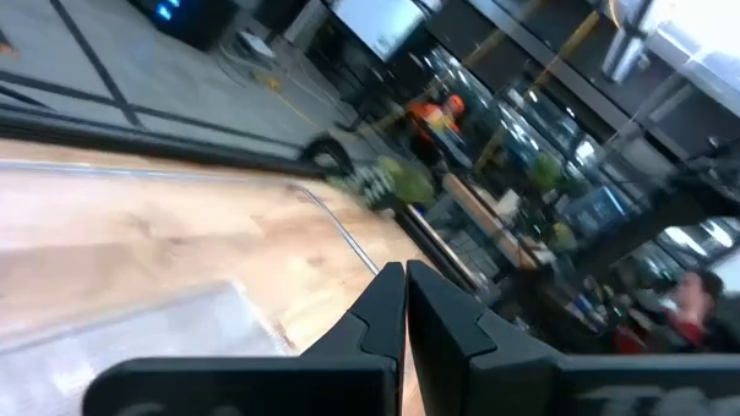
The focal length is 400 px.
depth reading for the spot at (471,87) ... 4.1 m.
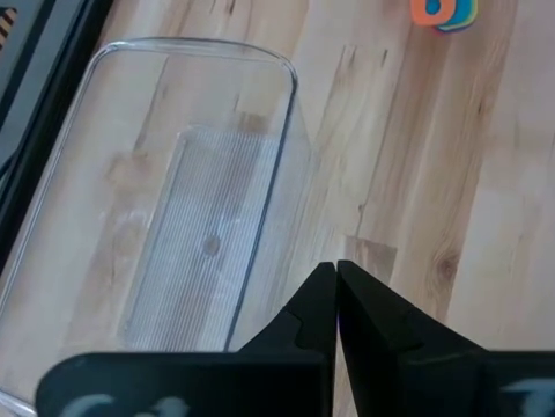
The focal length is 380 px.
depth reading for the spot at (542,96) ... 0.3 m.
